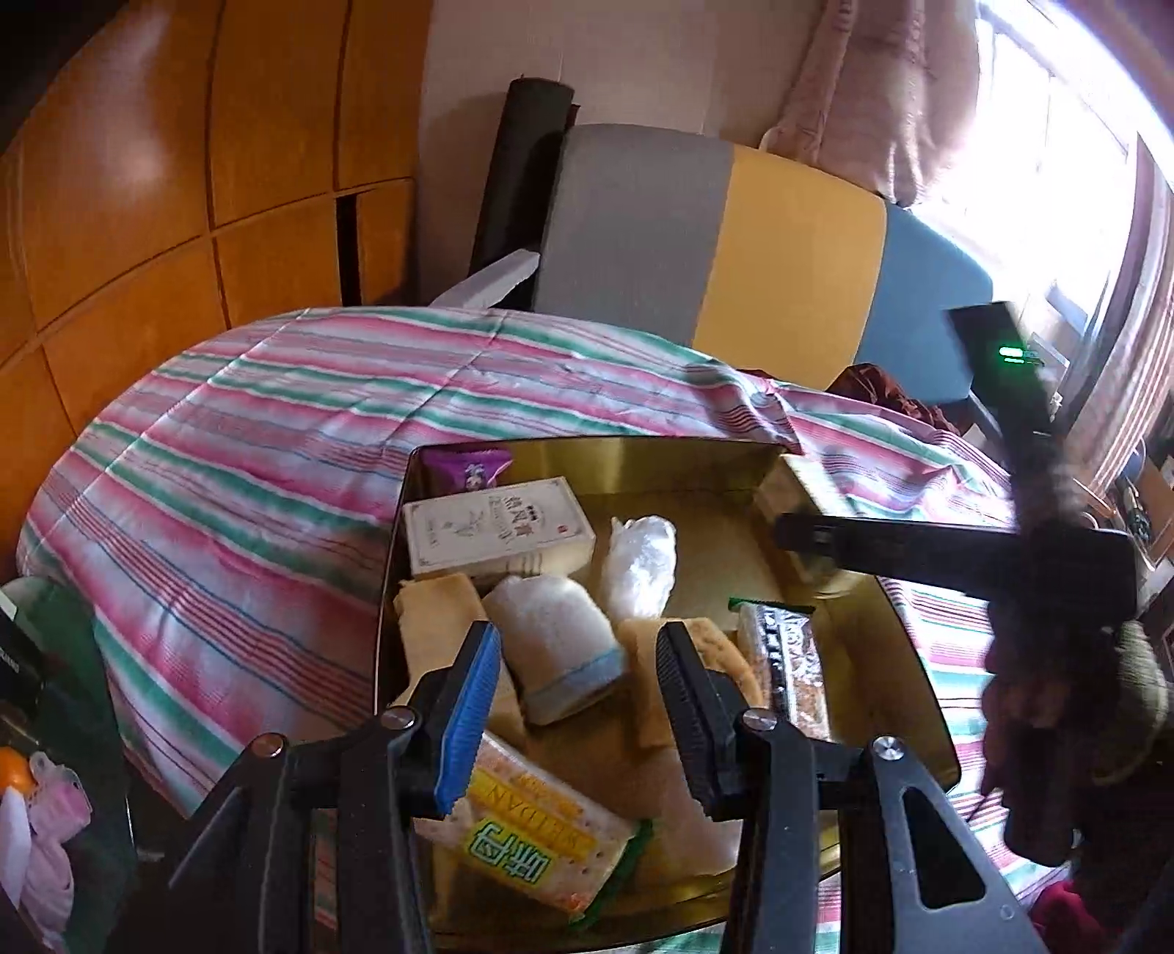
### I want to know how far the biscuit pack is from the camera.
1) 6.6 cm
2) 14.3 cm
2) 14.3 cm

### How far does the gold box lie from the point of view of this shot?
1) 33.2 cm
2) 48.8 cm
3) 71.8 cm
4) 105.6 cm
1) 33.2 cm

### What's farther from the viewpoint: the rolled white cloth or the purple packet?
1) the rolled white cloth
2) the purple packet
2) the purple packet

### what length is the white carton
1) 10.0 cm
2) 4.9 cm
1) 10.0 cm

